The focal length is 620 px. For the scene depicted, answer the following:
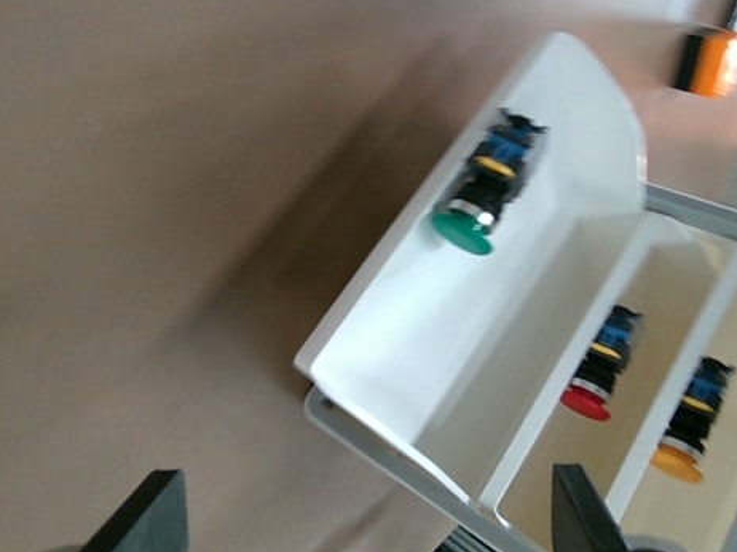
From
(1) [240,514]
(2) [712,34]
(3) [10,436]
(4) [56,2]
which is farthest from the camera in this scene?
(2) [712,34]

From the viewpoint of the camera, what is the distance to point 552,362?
439 millimetres

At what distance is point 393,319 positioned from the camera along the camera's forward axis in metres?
0.379

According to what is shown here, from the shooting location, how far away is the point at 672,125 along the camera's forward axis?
0.906 metres

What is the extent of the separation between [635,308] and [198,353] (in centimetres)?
31.0

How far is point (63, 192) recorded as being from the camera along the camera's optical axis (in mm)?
272

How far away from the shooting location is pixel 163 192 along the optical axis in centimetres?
30.8

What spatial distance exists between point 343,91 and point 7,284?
0.204 m

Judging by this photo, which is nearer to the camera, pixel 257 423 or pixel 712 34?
pixel 257 423

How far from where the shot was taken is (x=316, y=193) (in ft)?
1.278

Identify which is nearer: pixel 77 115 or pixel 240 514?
pixel 77 115

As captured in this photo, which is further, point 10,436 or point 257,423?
point 257,423

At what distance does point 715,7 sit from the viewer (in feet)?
2.771

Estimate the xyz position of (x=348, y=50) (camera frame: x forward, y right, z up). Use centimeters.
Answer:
(35.7, -1.1, 13.2)

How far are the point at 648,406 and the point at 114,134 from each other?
35.8 cm

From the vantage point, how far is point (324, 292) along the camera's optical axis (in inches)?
17.30

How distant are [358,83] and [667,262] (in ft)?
0.906

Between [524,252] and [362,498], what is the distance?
314 millimetres

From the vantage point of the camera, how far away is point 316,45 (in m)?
0.338

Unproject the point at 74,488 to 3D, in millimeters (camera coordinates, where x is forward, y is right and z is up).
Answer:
(347, -157, -114)

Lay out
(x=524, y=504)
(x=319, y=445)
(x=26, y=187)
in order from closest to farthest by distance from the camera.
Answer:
(x=26, y=187), (x=524, y=504), (x=319, y=445)

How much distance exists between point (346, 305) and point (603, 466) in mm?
205

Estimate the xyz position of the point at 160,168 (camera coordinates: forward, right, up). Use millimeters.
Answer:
(301, -99, 52)
